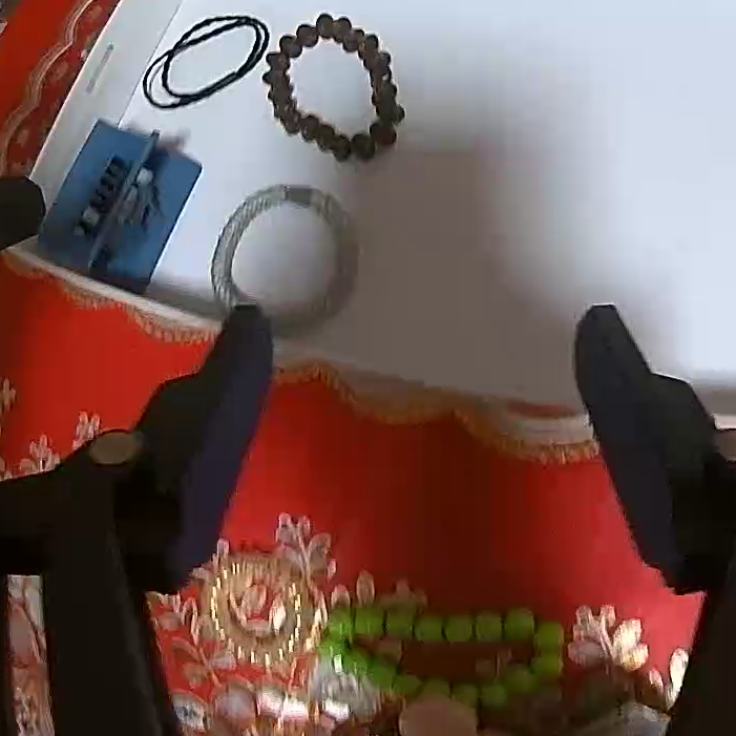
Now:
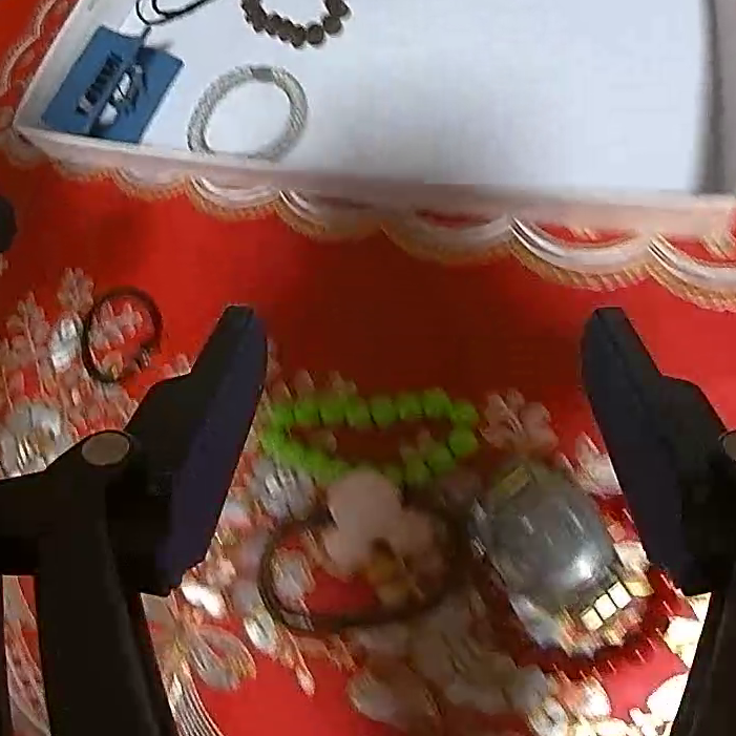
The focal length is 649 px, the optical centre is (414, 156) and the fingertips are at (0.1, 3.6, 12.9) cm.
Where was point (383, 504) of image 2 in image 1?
[457, 724]
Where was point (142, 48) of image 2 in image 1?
[151, 150]
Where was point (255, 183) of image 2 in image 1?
[297, 343]
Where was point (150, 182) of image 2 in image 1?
[170, 321]
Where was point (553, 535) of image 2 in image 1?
out of view
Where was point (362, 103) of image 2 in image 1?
[424, 247]
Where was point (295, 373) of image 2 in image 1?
[355, 576]
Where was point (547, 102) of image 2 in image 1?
[648, 249]
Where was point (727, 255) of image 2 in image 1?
out of view
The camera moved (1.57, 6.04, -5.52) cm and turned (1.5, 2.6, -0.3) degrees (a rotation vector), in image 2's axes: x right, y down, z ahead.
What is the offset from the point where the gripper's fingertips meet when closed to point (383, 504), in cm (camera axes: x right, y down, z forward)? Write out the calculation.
Same point in image 1: (457, 724)
Lens distortion: too large to triangulate
Depth by eye ≈ 18.5 cm
Right of the camera ≈ -1.0 cm
Down from the camera ≈ 11.1 cm
From the fingertips = (right, down, depth) - fingertips = (-1.0, 11.1, 18.5) - (0.1, 3.6, 12.9) = (-1.1, 7.5, 5.6) cm
Is that point where the fingertips would close? no
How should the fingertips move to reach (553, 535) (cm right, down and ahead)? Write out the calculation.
Same point in image 1: out of view, so can't triangulate
Depth by eye ≈ 16.0 cm
Right of the camera ≈ 4.0 cm
Down from the camera ≈ 10.9 cm
From the fingertips = (right, down, depth) - fingertips = (4.0, 10.9, 16.0) - (0.1, 3.6, 12.9) = (3.9, 7.3, 3.1) cm
Is that point where the fingertips would close? no
